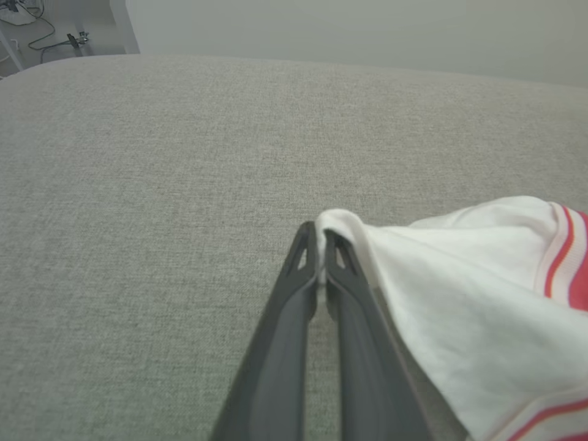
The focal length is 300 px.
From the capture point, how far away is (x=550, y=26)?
45.3cm

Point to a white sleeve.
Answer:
[468, 294]

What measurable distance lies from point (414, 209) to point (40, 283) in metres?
0.198

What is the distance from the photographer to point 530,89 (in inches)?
12.01

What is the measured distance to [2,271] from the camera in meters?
0.148

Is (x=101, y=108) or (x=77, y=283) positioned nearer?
(x=77, y=283)

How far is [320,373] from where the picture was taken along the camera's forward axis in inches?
4.78

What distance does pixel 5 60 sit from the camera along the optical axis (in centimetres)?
107.1

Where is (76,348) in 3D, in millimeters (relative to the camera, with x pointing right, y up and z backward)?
(-91, -54, -127)

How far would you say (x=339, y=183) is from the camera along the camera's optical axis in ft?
0.609

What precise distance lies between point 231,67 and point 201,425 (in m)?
0.301

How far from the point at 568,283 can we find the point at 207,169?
7.88 inches

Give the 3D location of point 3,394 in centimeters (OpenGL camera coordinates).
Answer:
(-11.3, -6.8, -11.6)

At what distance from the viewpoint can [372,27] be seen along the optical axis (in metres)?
0.489

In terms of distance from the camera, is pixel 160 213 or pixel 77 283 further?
pixel 160 213

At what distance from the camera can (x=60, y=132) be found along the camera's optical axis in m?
0.219

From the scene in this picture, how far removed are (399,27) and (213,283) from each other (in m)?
0.540
